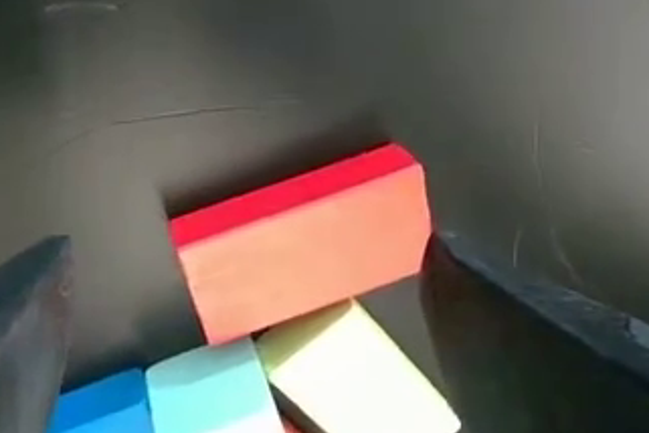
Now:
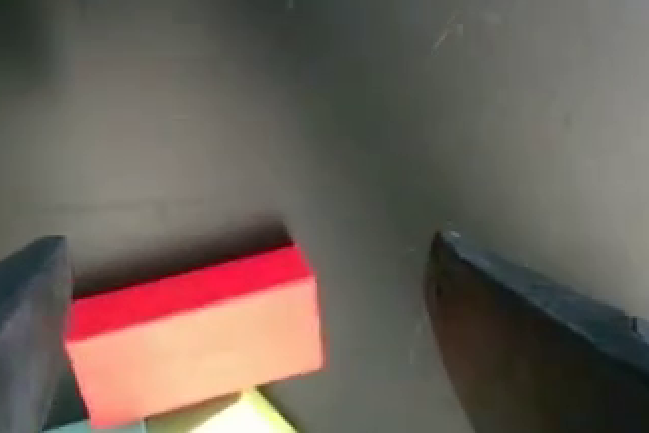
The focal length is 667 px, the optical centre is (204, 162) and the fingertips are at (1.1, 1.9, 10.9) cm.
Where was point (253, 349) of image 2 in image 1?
[363, 248]
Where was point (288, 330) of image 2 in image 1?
[396, 227]
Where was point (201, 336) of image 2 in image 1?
[310, 237]
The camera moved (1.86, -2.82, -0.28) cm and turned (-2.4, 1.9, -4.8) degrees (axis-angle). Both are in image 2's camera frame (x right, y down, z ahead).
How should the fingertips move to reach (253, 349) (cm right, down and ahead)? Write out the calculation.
In image 1: (363, 248)
Lens distortion: small
Corrected for the turn = (363, 248) rotated by (2.4, -1.9, 4.8) degrees = (333, 231)
Parallax in y = 231 - 349 = -118 px
Pixels from centre = 231 - 162 = 69 px
Depth = (focal length * move down - pixels from centre * move ahead) / parallax = (667 * (-2.82) - 69 * (-0.28)) / (-118) = (-1880.94 - (-19.32)) / (-118) = -1861.62 / (-118) = 15.8 cm
Right of the camera = (x - centre x) * depth / focal length = (253 - 204) * 15.8 / 667 = 1.2 cm
Down from the camera = (y - centre y) * depth / focal length = (349 - 162) * 15.8 / 667 = 4.4 cm
Offset = (right, down, depth) - fingertips = (1.2, 4.4, 15.8) - (1.1, 1.9, 10.9) = (0.1, 2.5, 4.9) cm
Between the fingers? no
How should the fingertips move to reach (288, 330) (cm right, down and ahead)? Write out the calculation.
In image 1: (396, 227)
Lens distortion: small
Corrected for the turn = (396, 227) rotated by (2.4, -1.9, 4.8) degrees = (367, 213)
Parallax in y = 213 - 330 = -117 px
Pixels from centre = 213 - 162 = 51 px
Depth = (focal length * move down - pixels from centre * move ahead) / parallax = (667 * (-2.82) - 51 * (-0.28)) / (-117) = (-1880.94 - (-14.28)) / (-117) = -1866.66 / (-117) = 16.0 cm
Right of the camera = (x - centre x) * depth / focal length = (288 - 204) * 16.0 / 667 = 2.0 cm
Down from the camera = (y - centre y) * depth / focal length = (330 - 162) * 16.0 / 667 = 4.0 cm
Offset = (right, down, depth) - fingertips = (2.0, 4.0, 16.0) - (1.1, 1.9, 10.9) = (0.9, 2.1, 5.1) cm
Between the fingers? no
